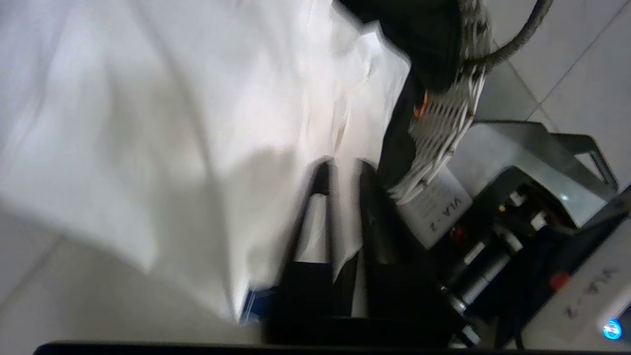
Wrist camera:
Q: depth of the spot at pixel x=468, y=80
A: Approximately 13.0 in.
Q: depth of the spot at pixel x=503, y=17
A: Approximately 26.6 in.
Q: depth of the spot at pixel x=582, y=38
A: Approximately 29.0 in.
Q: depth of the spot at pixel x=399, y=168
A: Approximately 14.0 in.
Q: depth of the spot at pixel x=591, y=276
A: Approximately 11.5 in.
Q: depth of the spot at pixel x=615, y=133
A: Approximately 33.2 in.
